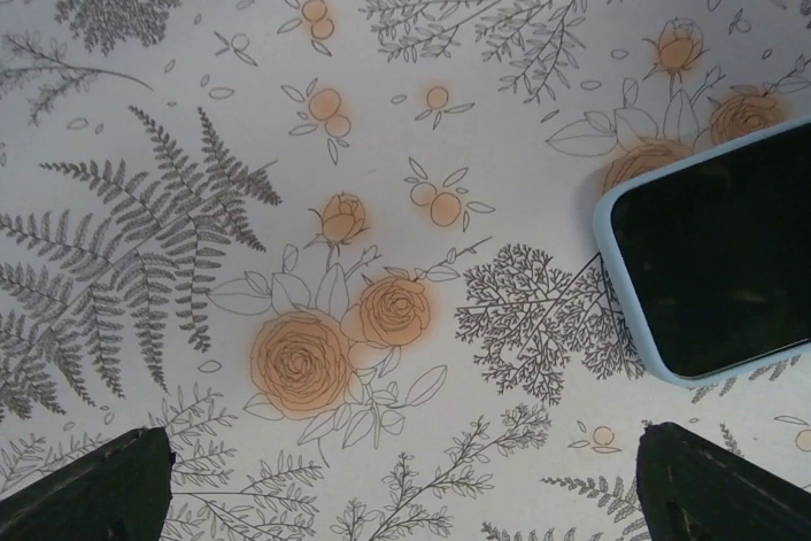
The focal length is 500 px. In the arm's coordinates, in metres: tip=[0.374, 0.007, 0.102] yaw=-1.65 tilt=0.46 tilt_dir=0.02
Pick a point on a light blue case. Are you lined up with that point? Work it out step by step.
Light blue case: at (635, 318)
Going straight down, the gripper lands at: (415, 371)
Gap right in the image ≈ 0.079 m
Gap up in the image ≈ 0.019 m
Image right, in the arm's axes = (cos(yaw), sin(yaw)) = (cos(-1.65), sin(-1.65)) = (-0.079, -0.997)
Image up, in the arm's axes = (-sin(yaw), cos(yaw)) = (0.997, -0.079)
Move = gap right × image right + gap up × image up = 0.079 × (-0.079, -0.997) + 0.019 × (0.997, -0.079) = (0.013, -0.080) m
Target = tip + move = (0.374, 0.007) + (0.013, -0.080) = (0.387, -0.073) m
Distance to move = √(0.013² + (-0.080)²) = 0.081 m
Lined up (within 0.02 m)? 0.081 ≥ 0.02, so no
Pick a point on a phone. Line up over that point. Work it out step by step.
Phone: at (736, 232)
Going straight down, the gripper lands at: (415, 371)
Gap right in the image ≈ 0.113 m
Gap up in the image ≈ 0.049 m
Image right, in the arm's axes = (cos(yaw), sin(yaw)) = (cos(-1.65), sin(-1.65)) = (-0.079, -0.997)
Image up, in the arm's axes = (-sin(yaw), cos(yaw)) = (0.997, -0.079)
Move = gap right × image right + gap up × image up = 0.113 × (-0.079, -0.997) + 0.049 × (0.997, -0.079) = (0.040, -0.117) m
Target = tip + move = (0.374, 0.007) + (0.040, -0.117) = (0.414, -0.110) m
Distance to move = √(0.040² + (-0.117)²) = 0.124 m
Lined up to begin with (within 0.02 m)? 0.124 ≥ 0.02, so no
